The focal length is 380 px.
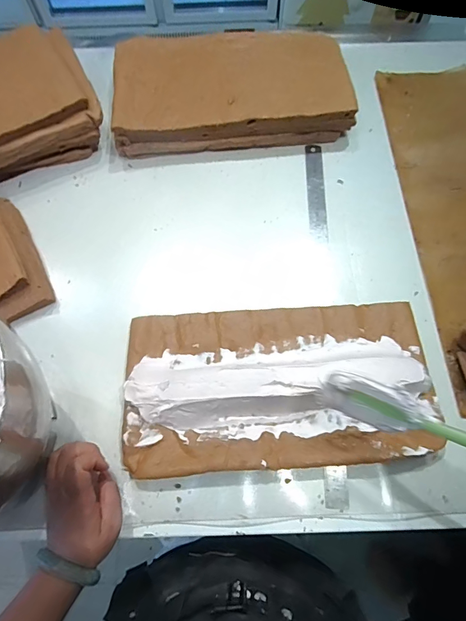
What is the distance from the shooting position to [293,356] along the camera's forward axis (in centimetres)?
48.6

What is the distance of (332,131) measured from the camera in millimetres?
619

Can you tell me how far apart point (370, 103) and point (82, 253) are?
544 millimetres

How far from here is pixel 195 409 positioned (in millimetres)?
442

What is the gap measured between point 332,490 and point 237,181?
463 millimetres

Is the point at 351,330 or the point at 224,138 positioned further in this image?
the point at 224,138

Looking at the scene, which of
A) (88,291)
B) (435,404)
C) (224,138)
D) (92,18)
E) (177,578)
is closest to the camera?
(177,578)

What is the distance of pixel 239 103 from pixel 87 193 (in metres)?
0.277

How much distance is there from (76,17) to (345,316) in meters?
2.327

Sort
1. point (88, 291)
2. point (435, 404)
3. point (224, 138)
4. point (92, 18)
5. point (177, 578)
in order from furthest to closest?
point (92, 18) > point (224, 138) > point (88, 291) > point (435, 404) > point (177, 578)

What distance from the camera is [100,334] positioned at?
542 mm

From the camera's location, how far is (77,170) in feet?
2.048

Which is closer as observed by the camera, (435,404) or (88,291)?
(435,404)

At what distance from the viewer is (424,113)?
2.156 ft

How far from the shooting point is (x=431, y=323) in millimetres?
520

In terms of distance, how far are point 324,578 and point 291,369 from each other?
24.0cm

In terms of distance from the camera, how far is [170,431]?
0.454 meters

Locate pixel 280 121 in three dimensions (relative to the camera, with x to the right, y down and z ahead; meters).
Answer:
(0.073, -0.291, 0.588)

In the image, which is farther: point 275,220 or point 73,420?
point 275,220

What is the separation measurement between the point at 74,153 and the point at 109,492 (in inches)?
19.83

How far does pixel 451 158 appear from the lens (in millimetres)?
616

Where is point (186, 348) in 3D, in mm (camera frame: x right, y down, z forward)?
(-60, 49, 491)

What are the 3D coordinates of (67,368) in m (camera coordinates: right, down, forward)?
(-0.220, 0.077, 0.508)
